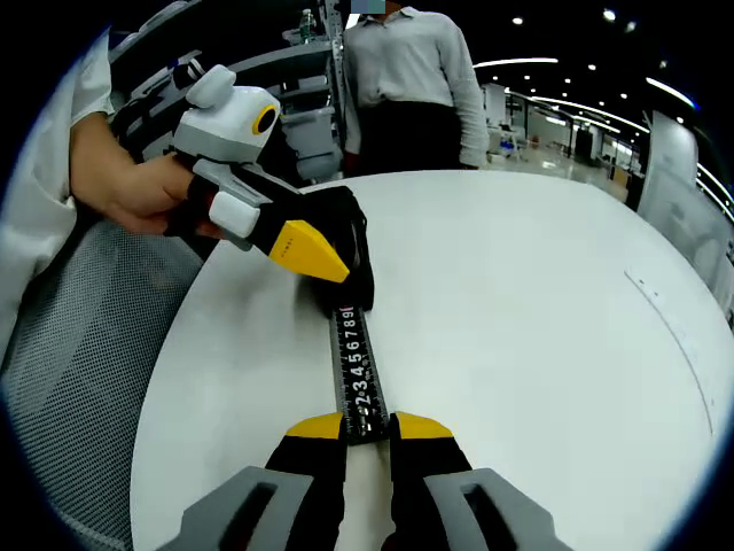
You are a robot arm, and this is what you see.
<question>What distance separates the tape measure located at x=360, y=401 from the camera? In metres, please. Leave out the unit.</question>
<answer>0.117</answer>
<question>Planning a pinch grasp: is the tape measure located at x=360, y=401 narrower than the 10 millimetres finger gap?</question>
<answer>no</answer>
